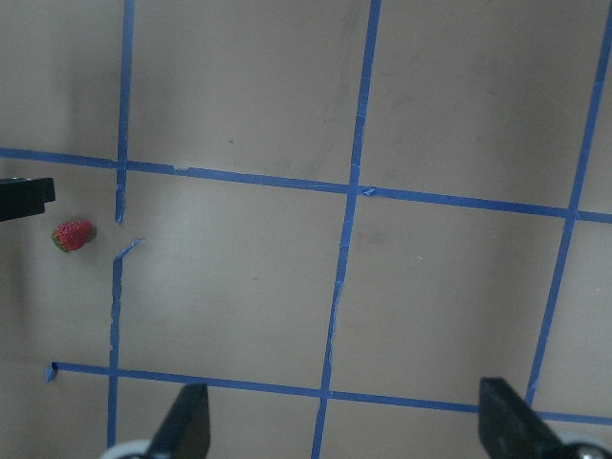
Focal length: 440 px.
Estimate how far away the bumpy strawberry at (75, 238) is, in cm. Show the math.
Physical size ≈ 2.9 cm
Opposite edges: (67, 222), (80, 248)
Size in pixels = √((80 − 67)² + (248 − 222)²) = 29 px
Distance from the camera = focal length × physical size ÷ size in pixels = 440 × 2.9 ÷ 29 = 44.0 cm
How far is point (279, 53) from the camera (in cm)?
44.5
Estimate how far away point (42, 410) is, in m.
0.519
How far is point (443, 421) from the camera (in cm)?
52.0
